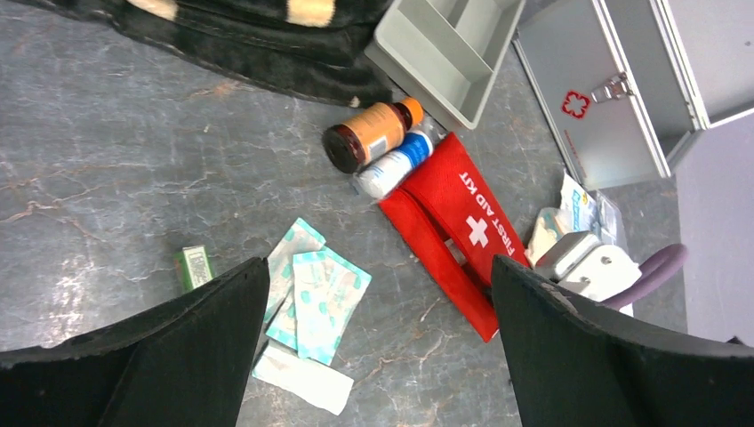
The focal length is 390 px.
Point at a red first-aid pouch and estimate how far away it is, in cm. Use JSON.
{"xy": [441, 208], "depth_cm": 36.7}
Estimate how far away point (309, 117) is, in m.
0.351
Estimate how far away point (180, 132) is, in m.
0.293
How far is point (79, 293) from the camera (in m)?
0.250
